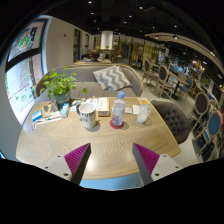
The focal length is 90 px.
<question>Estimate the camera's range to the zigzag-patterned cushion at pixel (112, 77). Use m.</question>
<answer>Roughly 1.302 meters from the viewpoint.</answer>
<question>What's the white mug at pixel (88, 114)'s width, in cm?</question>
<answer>About 7.9 centimeters across.</answer>
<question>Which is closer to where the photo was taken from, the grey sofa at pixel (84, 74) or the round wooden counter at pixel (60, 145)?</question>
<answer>The round wooden counter, I think.</answer>
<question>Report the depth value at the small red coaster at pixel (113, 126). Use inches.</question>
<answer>20.9 inches, roughly.</answer>
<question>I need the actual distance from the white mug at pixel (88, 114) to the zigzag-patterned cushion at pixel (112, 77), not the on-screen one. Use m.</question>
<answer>~1.044 meters</answer>
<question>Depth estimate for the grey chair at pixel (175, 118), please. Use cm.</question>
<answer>Somewhere near 82.2 centimeters.</answer>
